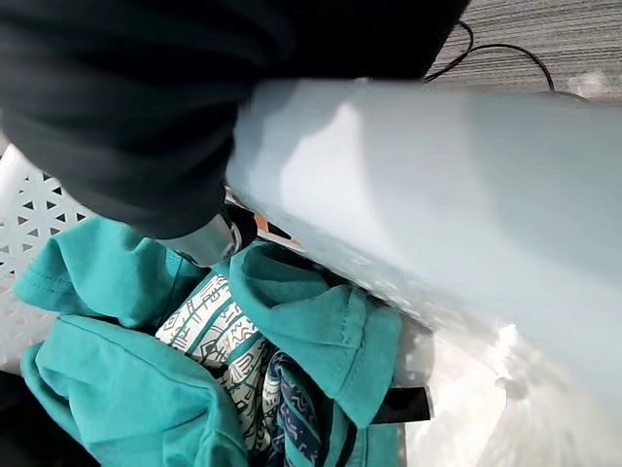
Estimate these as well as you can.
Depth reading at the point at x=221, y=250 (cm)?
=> Approx. 8.9 centimeters
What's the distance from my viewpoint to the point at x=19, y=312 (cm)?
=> Approx. 18.5 centimeters
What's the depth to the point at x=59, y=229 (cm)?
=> Approx. 18.9 centimeters
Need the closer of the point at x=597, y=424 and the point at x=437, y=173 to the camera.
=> The point at x=437, y=173
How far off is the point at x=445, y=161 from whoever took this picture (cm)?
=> Approx. 4.3 centimeters
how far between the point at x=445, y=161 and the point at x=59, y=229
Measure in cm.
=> Approx. 22.1 centimeters
